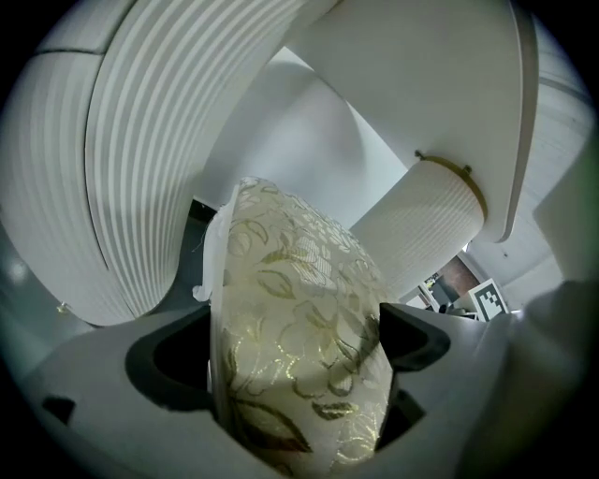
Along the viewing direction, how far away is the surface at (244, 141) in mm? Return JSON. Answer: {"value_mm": 412}
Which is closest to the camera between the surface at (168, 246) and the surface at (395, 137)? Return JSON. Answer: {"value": "surface at (168, 246)"}
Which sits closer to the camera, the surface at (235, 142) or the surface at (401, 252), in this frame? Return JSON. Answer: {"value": "surface at (401, 252)"}
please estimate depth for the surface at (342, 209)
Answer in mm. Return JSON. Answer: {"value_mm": 670}
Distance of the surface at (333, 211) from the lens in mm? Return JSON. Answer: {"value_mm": 672}
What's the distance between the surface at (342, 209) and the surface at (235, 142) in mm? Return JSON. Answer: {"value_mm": 536}
